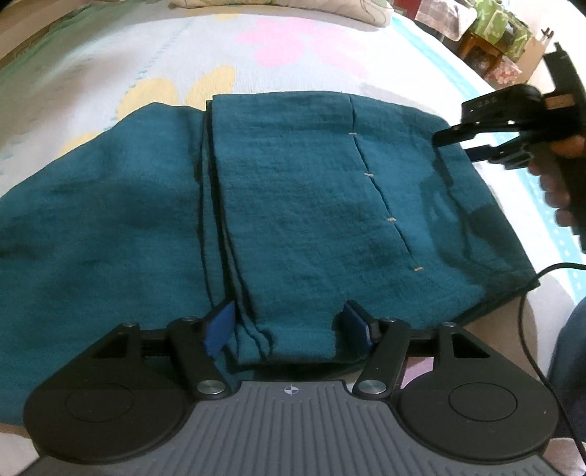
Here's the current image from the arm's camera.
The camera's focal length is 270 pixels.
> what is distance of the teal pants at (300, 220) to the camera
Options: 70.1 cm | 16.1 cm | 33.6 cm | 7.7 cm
16.1 cm
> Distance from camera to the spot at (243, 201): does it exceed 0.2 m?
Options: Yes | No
No
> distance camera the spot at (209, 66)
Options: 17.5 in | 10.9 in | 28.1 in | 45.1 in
10.9 in
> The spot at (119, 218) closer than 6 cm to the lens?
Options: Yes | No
No
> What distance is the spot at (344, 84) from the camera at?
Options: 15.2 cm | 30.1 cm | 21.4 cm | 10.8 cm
30.1 cm
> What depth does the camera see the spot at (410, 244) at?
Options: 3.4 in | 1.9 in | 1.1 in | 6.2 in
6.2 in
